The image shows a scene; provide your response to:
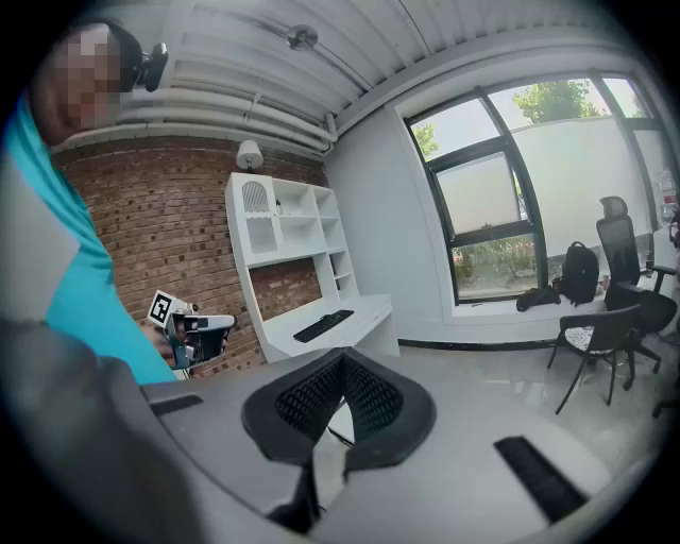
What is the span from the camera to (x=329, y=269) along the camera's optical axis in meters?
1.440

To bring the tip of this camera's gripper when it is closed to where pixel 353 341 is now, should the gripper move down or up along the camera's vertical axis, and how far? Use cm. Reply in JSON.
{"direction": "down", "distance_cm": 40.7}

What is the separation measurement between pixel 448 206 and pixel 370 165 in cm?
97.0

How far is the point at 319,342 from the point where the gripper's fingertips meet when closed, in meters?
0.788

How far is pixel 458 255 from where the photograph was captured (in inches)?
58.70

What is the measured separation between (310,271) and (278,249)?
0.592m

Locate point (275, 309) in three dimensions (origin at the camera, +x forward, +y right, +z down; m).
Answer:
(1.303, -0.588, 0.335)

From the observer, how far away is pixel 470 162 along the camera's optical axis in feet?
3.934

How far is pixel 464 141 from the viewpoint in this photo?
44.97 inches

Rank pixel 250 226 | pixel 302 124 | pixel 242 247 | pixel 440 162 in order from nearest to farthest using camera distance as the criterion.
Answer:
pixel 242 247
pixel 250 226
pixel 302 124
pixel 440 162

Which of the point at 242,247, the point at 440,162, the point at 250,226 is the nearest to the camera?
the point at 242,247

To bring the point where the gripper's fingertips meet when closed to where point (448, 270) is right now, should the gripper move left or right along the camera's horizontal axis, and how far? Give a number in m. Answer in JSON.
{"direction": "right", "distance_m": 0.979}

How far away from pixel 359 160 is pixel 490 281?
1.948 meters

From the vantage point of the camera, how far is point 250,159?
1.025 m

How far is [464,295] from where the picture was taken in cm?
152.1

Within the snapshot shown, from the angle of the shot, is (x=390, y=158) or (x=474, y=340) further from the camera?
(x=390, y=158)

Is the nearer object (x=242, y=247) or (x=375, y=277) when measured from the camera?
(x=242, y=247)

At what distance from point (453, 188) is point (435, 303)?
122.6 centimetres

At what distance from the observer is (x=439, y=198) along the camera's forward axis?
143.3 centimetres

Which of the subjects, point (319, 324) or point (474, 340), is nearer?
point (319, 324)

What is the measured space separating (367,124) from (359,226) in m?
1.229

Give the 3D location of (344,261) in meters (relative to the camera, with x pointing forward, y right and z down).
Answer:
(1.666, 0.010, -0.095)

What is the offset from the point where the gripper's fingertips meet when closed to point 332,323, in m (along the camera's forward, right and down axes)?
(0.892, -0.069, 0.285)

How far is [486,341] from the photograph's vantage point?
1.143 m

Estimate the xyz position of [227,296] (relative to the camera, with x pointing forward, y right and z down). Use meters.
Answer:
(1.034, -0.862, 0.193)

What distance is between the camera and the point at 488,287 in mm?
1348

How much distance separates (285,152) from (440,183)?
178.2 centimetres
